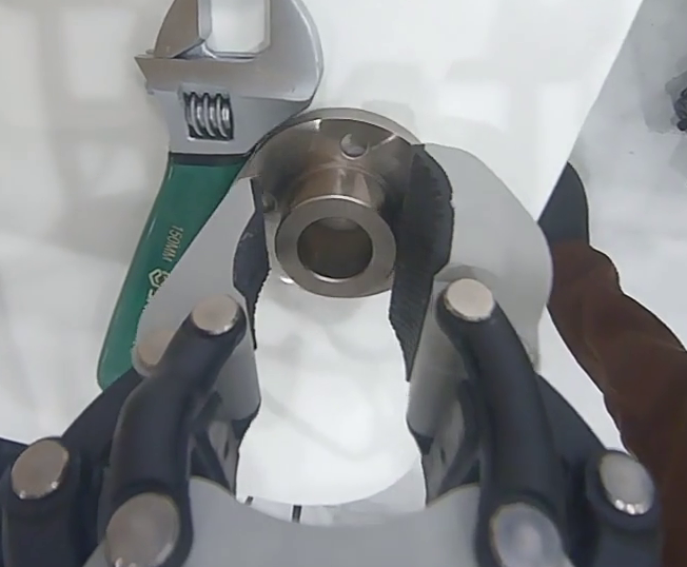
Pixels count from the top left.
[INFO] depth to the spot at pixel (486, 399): 76 millimeters.
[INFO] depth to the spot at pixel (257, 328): 172 millimeters.
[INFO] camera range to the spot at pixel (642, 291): 903 millimeters.
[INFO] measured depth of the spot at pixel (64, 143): 136 millimeters.
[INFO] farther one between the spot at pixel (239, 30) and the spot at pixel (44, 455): The spot at pixel (239, 30).
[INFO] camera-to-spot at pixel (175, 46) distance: 111 millimeters.
